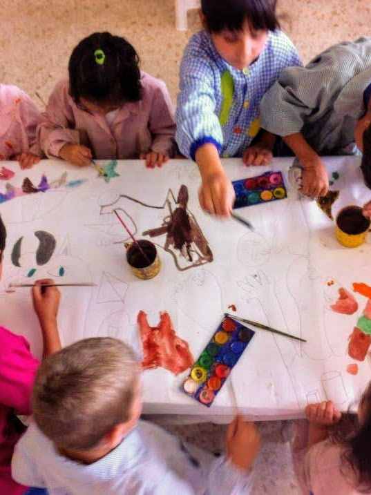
[request] How long is the paintbrush at x=54, y=285, measured along its longest visible side? Round it. Use a full sentence.
[reply] The actual length of the paintbrush at x=54, y=285 is close to 0.2 meters.
[request] What's your best estimate of how long the watercolor paint palette at x=217, y=361 is? Round it. Use a full sentence.
[reply] Measured along its longest side, the watercolor paint palette at x=217, y=361 is about 0.2 meters.
[request] Could a parallel gripper set to 0.1 meters close around the watercolor paint palette at x=217, y=361? Yes or no?
[reply] Yes
[request] Confirm or deny: the yellow plastic cup at x=352, y=226 is wider than 0.039 meters. Yes or no?
[reply] Yes
[request] What's the length of the vector from the paintbrush at x=54, y=285 to the yellow plastic cup at x=352, y=226? Round it. Use a full sentence.
[reply] Measured in 3D, the distance from the paintbrush at x=54, y=285 to the yellow plastic cup at x=352, y=226 is 0.7 meters.
